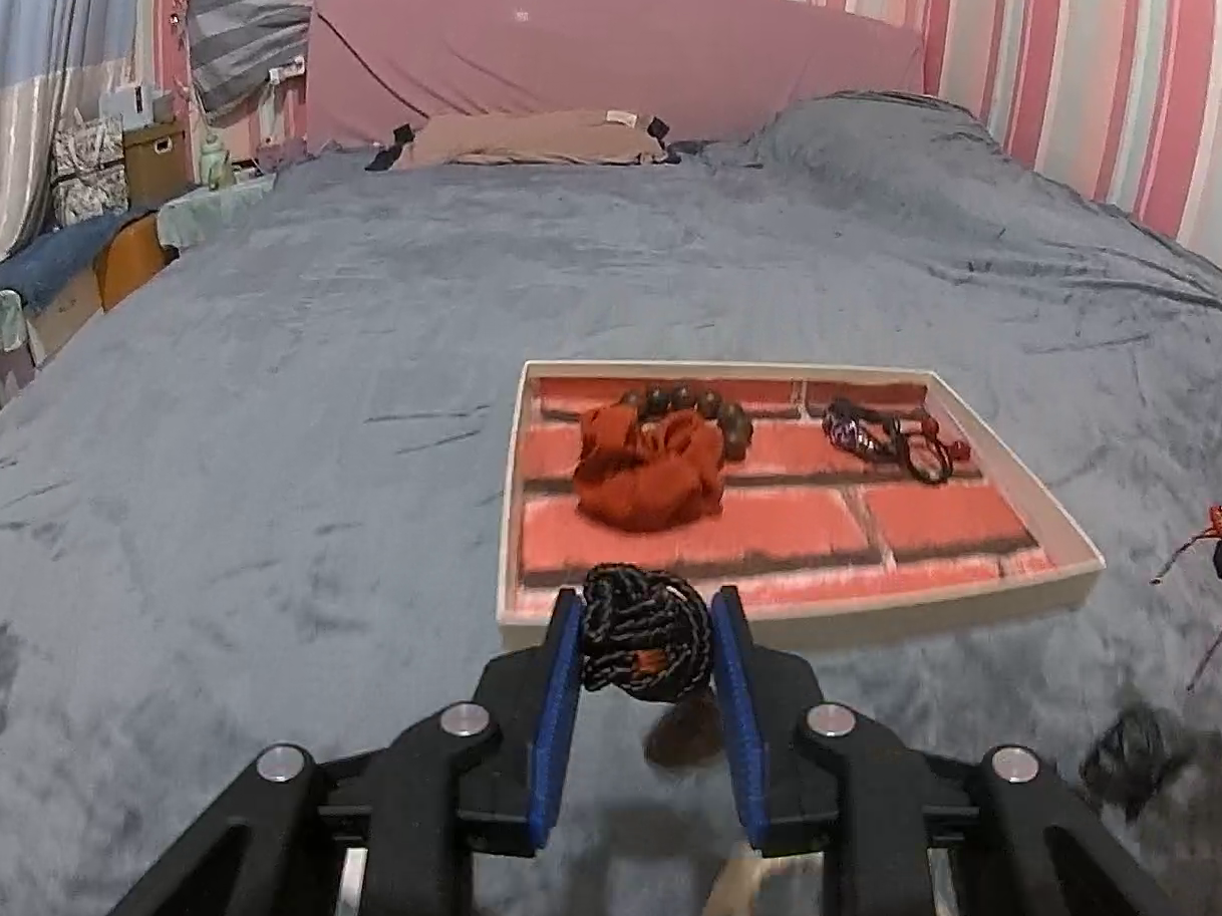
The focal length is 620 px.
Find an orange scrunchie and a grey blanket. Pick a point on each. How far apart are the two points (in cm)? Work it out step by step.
Orange scrunchie: at (639, 478), depth ≈ 33.5 cm
Grey blanket: at (227, 537), depth ≈ 30.0 cm
Difference across the image ≈ 24.5 cm
Depth difference = 33.5 − 30.0 = 3.5 cm
Distance = √(difference across the image² + depth difference²) = √(24.5² + 3.5²) = 24.7 cm
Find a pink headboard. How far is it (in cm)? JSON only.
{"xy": [711, 61], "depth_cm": 161.8}
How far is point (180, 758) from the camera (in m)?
0.185
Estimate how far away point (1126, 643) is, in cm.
27.1
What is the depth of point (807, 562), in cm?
32.8
